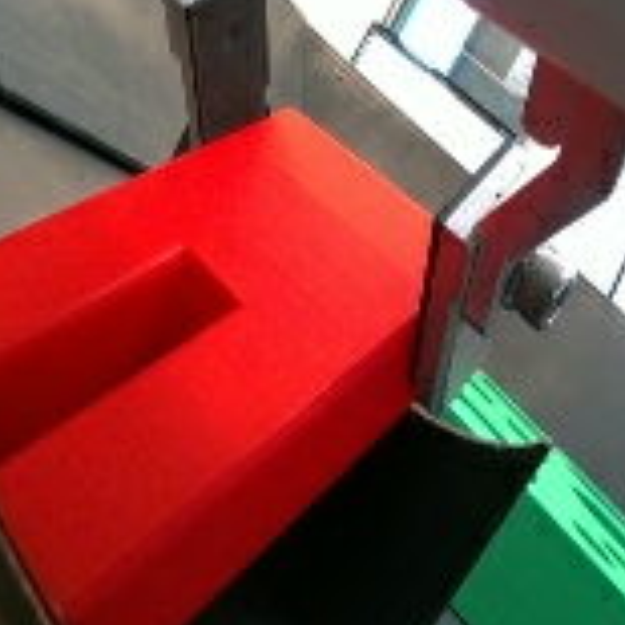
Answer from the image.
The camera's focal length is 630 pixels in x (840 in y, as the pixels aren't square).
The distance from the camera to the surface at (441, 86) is 103.1 inches.
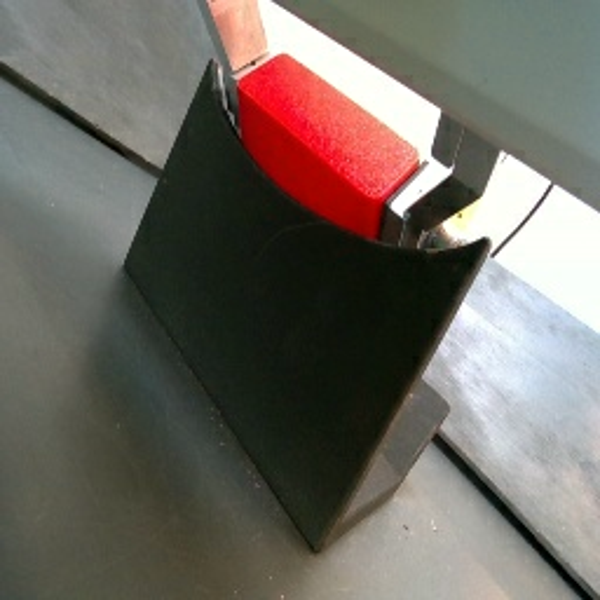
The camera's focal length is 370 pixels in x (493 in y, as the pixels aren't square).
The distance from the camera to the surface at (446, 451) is 11.4 inches.
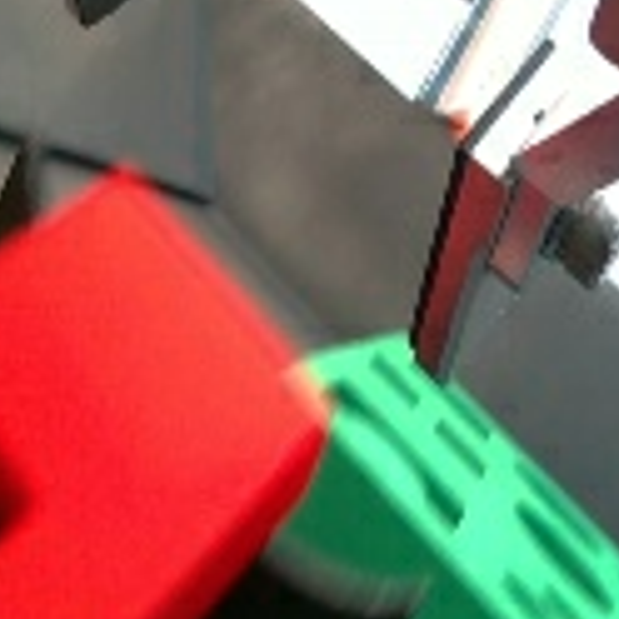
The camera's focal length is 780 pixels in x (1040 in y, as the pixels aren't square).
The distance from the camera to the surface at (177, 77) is 23.7 inches.
